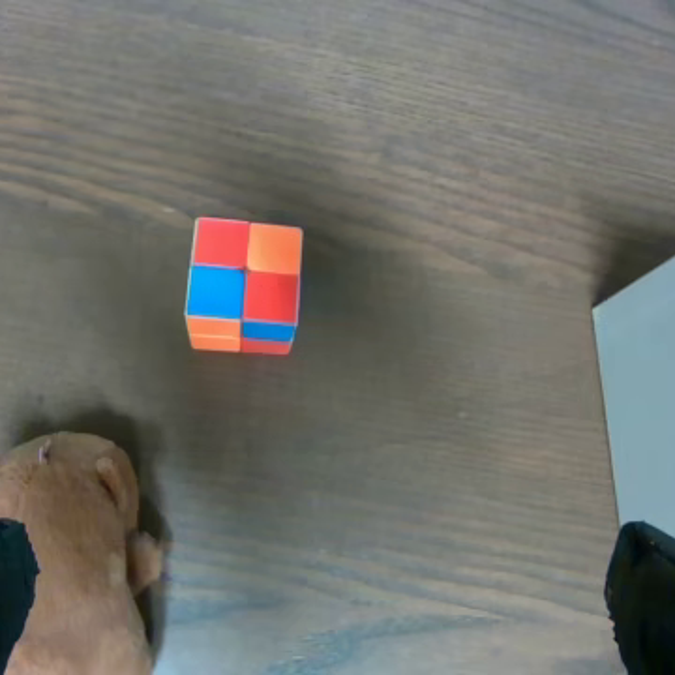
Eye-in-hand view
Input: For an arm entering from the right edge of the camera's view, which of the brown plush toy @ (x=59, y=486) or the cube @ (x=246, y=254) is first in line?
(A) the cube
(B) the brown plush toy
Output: A
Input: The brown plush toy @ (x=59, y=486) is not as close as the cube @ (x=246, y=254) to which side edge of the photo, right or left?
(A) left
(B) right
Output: B
